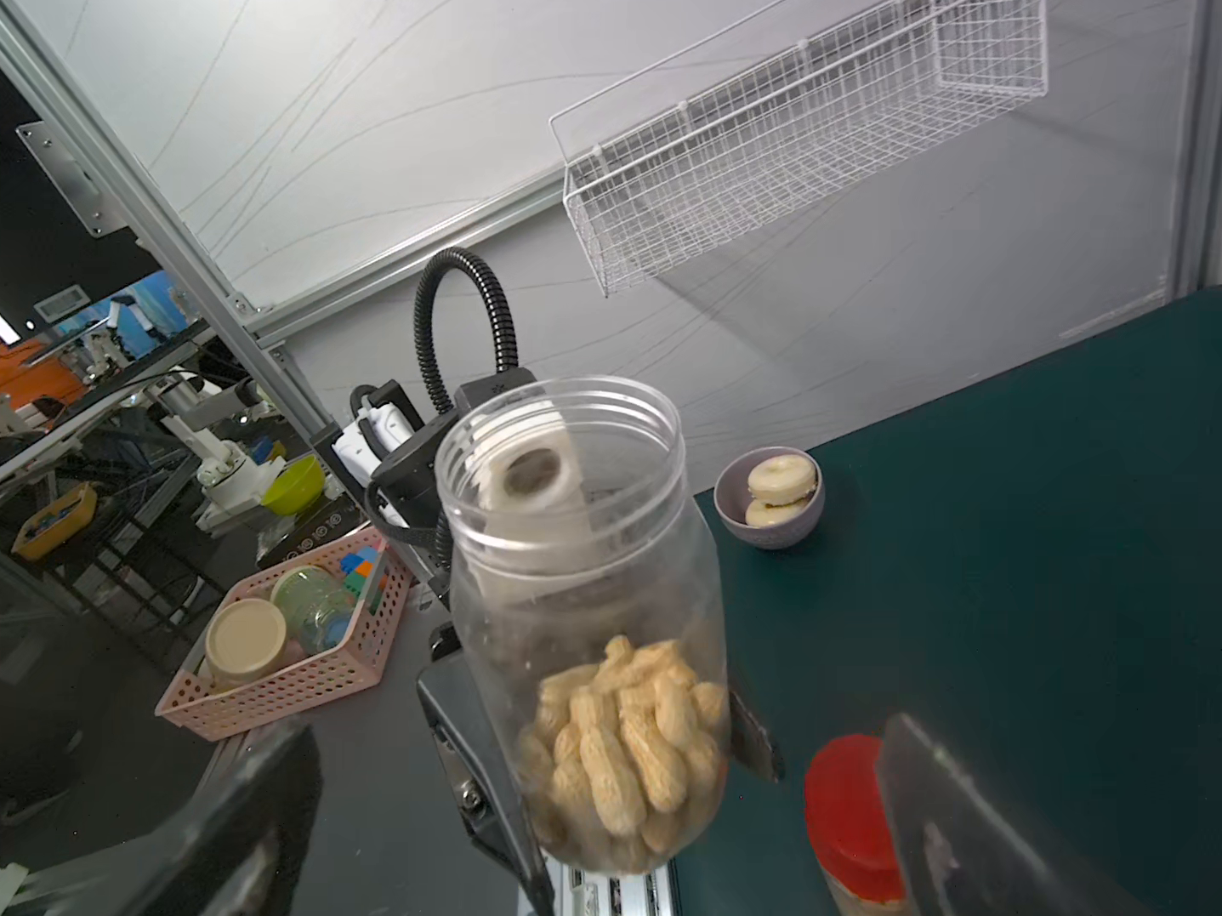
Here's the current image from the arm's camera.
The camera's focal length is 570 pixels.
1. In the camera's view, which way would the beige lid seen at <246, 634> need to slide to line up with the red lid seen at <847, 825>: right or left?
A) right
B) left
A
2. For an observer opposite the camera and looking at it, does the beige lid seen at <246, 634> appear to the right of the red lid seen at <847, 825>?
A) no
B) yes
B
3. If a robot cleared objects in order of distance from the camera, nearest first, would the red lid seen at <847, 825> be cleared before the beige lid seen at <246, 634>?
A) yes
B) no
A
